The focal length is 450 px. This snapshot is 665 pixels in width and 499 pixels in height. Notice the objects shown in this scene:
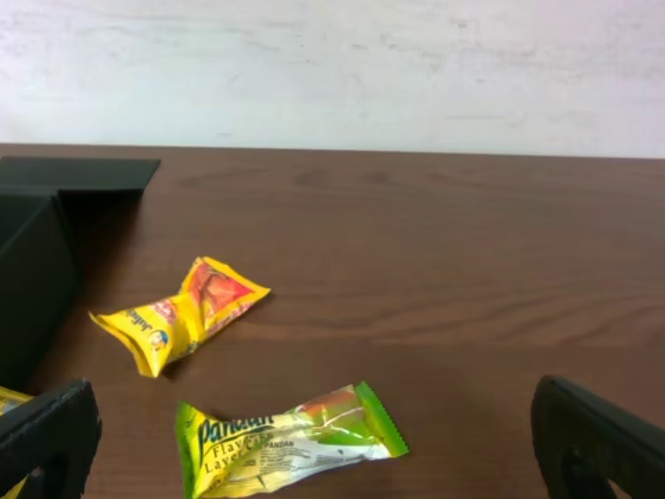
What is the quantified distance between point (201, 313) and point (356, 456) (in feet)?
0.465

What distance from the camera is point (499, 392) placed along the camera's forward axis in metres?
0.300

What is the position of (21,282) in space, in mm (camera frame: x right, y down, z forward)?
(-199, 21, 274)

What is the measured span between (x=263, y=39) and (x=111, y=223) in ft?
0.940

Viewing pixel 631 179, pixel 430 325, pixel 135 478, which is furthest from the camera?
pixel 631 179

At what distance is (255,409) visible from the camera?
10.91 inches

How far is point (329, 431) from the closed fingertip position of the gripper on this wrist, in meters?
0.166

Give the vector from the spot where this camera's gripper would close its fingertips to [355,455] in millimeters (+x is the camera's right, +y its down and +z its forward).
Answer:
(17, 76, 148)

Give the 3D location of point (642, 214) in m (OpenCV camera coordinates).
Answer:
(0.340, -0.039, 0.511)

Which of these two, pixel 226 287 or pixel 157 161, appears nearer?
pixel 226 287

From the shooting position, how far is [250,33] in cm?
53.4

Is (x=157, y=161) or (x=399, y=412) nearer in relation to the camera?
(x=399, y=412)

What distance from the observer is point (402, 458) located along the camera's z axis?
0.846ft

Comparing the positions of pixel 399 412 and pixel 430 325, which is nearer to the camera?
pixel 399 412

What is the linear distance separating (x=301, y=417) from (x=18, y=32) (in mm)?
577

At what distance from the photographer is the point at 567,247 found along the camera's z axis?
0.447 m

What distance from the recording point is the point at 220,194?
0.492 m

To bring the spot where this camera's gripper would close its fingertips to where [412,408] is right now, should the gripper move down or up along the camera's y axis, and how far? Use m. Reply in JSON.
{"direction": "down", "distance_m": 0.065}

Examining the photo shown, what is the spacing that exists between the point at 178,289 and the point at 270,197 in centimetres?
17.0

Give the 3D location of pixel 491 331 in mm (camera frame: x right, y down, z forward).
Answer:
(119, 62, 346)

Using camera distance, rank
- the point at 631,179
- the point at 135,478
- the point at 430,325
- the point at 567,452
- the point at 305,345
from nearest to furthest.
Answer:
1. the point at 567,452
2. the point at 135,478
3. the point at 305,345
4. the point at 430,325
5. the point at 631,179

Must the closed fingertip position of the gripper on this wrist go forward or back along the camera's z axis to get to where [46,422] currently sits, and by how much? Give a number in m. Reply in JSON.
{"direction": "back", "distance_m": 0.018}

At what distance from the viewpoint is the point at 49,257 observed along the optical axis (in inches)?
12.18

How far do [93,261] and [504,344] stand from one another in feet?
1.134

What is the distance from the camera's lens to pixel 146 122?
0.590 metres

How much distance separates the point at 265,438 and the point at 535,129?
55.4 cm

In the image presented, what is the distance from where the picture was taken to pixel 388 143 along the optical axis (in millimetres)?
620
